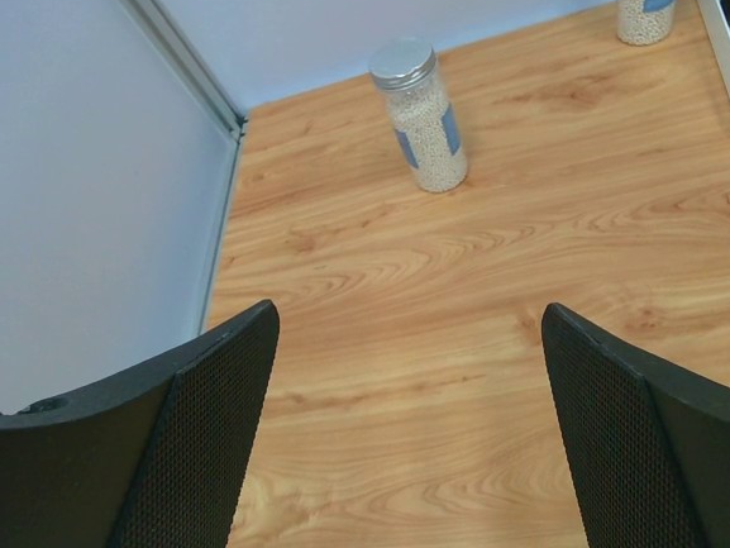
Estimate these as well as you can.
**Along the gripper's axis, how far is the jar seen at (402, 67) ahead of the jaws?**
11.8 in more.

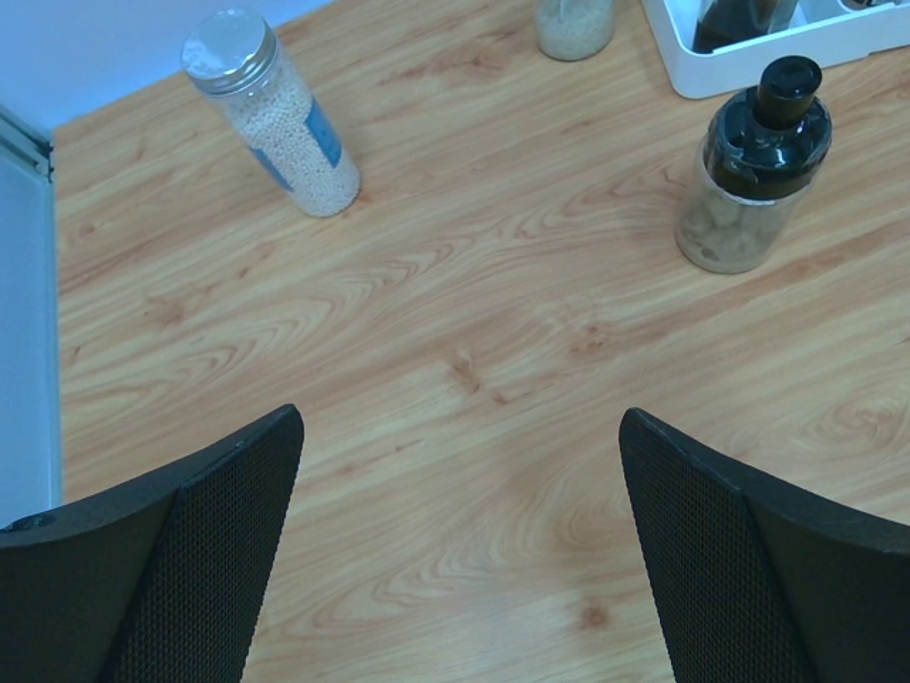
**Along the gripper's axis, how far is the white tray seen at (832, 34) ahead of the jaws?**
12.9 in more.

